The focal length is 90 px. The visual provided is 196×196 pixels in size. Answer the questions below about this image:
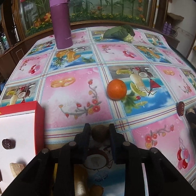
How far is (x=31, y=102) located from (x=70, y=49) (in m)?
0.245

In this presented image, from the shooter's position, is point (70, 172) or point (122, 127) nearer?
point (70, 172)

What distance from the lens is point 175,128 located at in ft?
0.393

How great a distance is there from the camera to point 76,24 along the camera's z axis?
83.3 cm

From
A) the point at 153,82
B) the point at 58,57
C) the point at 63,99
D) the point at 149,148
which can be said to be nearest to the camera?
the point at 149,148

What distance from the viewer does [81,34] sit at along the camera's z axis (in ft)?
1.167

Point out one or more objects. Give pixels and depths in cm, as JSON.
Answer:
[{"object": "round brown fruit", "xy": [99, 133], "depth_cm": 10.8}, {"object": "red cardboard box", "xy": [39, 120], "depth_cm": 11.3}]

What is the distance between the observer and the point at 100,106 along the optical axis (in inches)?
5.94

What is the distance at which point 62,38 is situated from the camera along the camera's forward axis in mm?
258

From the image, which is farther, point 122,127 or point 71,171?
point 122,127

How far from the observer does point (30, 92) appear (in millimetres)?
171

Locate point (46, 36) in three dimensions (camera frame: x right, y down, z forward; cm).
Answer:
(-65.0, -78.5, 84.6)

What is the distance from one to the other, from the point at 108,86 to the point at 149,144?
10.9 cm

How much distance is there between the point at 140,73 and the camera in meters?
0.200

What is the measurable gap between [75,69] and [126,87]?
0.420 ft

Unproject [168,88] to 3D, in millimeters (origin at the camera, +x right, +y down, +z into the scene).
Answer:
(166, -23, 175)

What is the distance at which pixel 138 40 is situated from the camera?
0.362 meters

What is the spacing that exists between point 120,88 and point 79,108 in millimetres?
71
